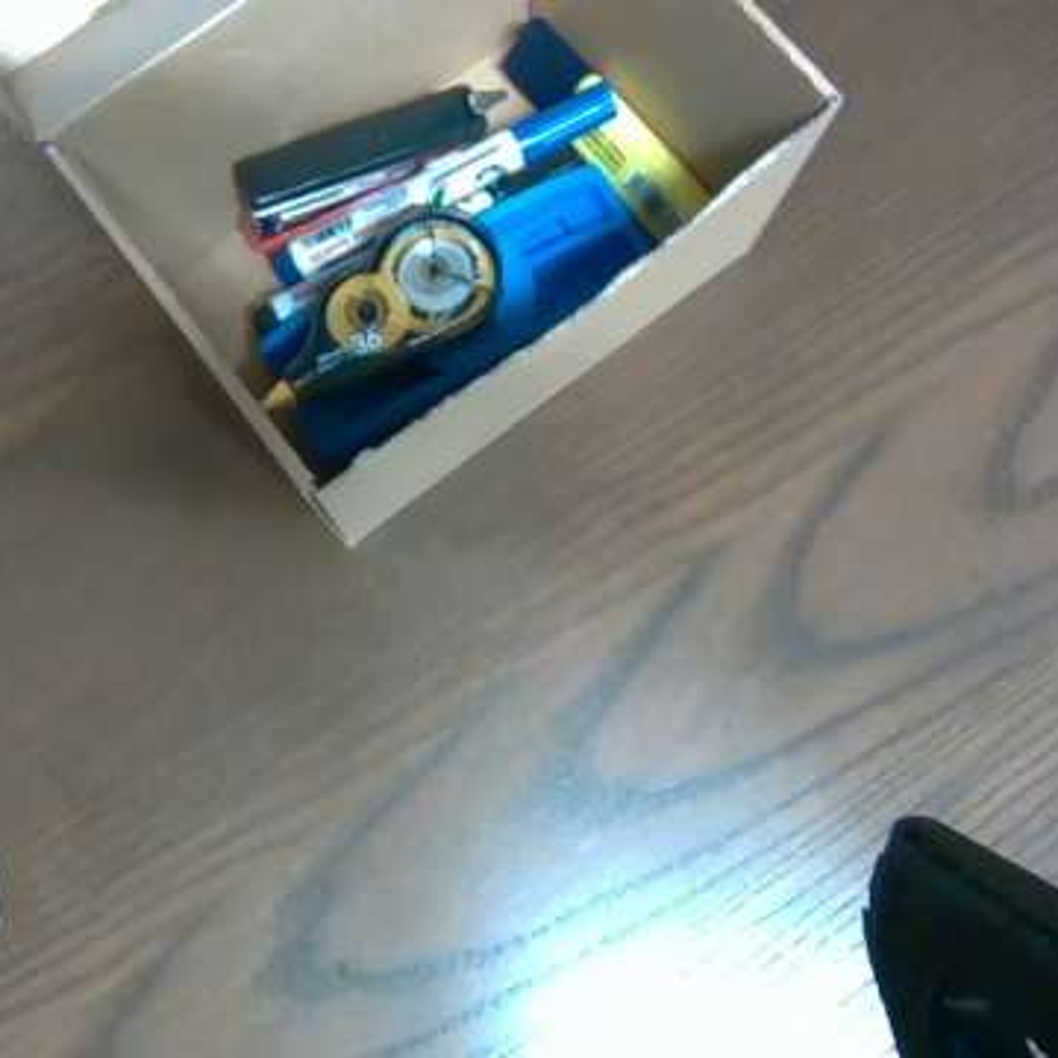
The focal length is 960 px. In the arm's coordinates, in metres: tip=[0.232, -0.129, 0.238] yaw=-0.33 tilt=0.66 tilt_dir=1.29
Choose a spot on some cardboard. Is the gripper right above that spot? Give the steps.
Cardboard: at (157, 86)
Going straight down, the gripper lands at: (442, 767)
Offset right in the picture ≈ -0.089 m
Offset up in the picture ≈ 0.206 m
Picture right, in the arm's axes = (cos(yaw), sin(yaw)) = (cos(-0.33), sin(-0.33)) = (0.946, -0.324)
Picture up, in the arm's axes = (-sin(yaw), cos(yaw)) = (0.324, 0.946)
Move = offset right × picture right + offset up × picture up = -0.089 × (0.946, -0.324) + 0.206 × (0.324, 0.946) = (-0.017, 0.224) m
Goal = tip + move = (0.232, -0.129) + (-0.017, 0.224) = (0.215, 0.095) m
Length of the move = √((-0.017)² + 0.224²) = 0.225 m
Lined up (within 0.02 m)? 0.225 ≥ 0.02, so no
